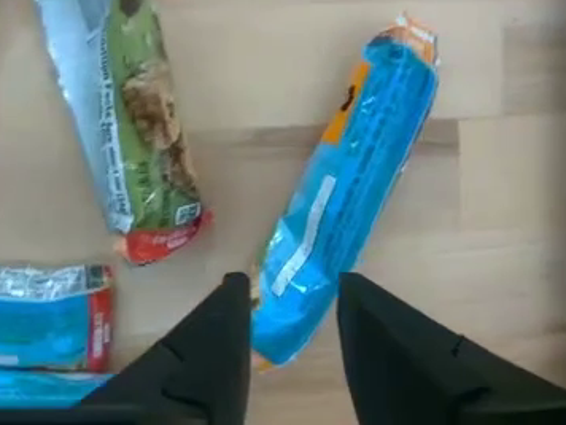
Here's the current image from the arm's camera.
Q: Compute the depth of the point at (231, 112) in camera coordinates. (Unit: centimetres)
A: 18.7 cm
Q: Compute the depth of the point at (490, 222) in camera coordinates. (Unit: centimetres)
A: 20.2 cm
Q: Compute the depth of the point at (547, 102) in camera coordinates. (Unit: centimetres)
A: 19.9 cm
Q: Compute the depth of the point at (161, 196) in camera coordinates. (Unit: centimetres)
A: 16.6 cm
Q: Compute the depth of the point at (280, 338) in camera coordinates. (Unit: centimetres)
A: 17.5 cm
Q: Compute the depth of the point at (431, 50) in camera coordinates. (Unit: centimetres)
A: 17.8 cm
